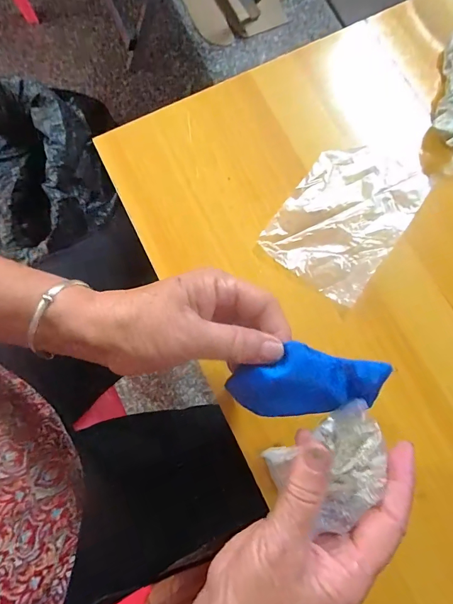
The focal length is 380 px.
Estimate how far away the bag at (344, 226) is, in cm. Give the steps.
Edge pixels: (412, 151), (316, 289)
Physical span ≈ 15.2 cm
Span in the image = √((412 - 316)² + (289 - 151)²) = 168 px
Depth = focal length × physical span / span in the image = 380 × 15.2 / 168 = 34.4 cm
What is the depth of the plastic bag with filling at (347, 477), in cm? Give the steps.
Edge pixels: (277, 490), (381, 432)
Physical span ≈ 7.4 cm
Span in the image = √((381 - 277)² + (490 - 432)²) = 119 px
Depth = focal length × physical span / span in the image = 380 × 7.4 / 119 = 23.6 cm
